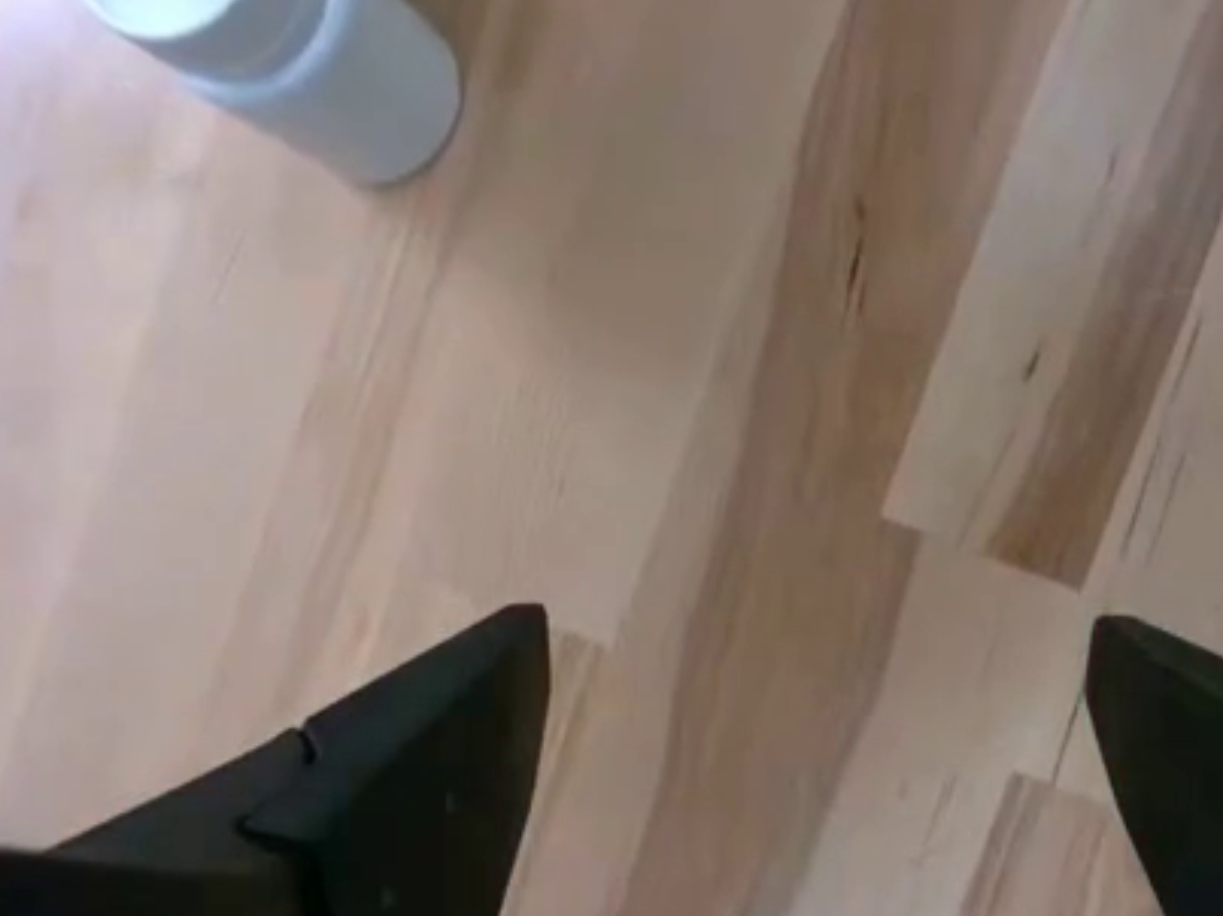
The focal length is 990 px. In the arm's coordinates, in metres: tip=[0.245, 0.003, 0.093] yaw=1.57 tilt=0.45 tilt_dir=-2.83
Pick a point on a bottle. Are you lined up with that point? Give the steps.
Bottle: pixel (274, 16)
Where the gripper would land: (864, 620)
Gap right in the picture ≈ -0.094 m
Gap up in the picture ≈ 0.103 m
Picture right, in the arm's axes = (cos(yaw), sin(yaw)) = (cos(1.57), sin(1.57)) = (0.001, 1.000)
Picture up, in the arm's axes = (-sin(yaw), cos(yaw)) = (-1.000, 0.001)
Move = gap right * picture right + gap up * picture up = -0.094 * (0.001, 1.000) + 0.103 * (-1.000, 0.001) = (-0.103, -0.094) m
New position = tip + move = (0.245, 0.003) + (-0.103, -0.094) = (0.142, -0.091) m
Length of the move = sqrt((-0.103)^2 + (-0.094)^2) = 0.139 m
Lined up (within 0.02 m)? 0.139 >= 0.02, so no
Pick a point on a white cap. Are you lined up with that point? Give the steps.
White cap: pixel (213, 1)
Where the gripper would land: (864, 620)
Gap right in the picture ≈ -0.099 m
Gap up in the picture ≈ 0.101 m
Picture right, in the arm's axes = (cos(yaw), sin(yaw)) = (cos(1.57), sin(1.57)) = (0.001, 1.000)
Picture up, in the arm's axes = (-sin(yaw), cos(yaw)) = (-1.000, 0.001)
Move = gap right * picture right + gap up * picture up = -0.099 * (0.001, 1.000) + 0.101 * (-1.000, 0.001) = (-0.101, -0.099) m
New position = tip + move = (0.245, 0.003) + (-0.101, -0.099) = (0.144, -0.096) m
Length of the move = sqrt((-0.101)^2 + (-0.099)^2) = 0.141 m
Lined up (within 0.02 m)? 0.141 >= 0.02, so no
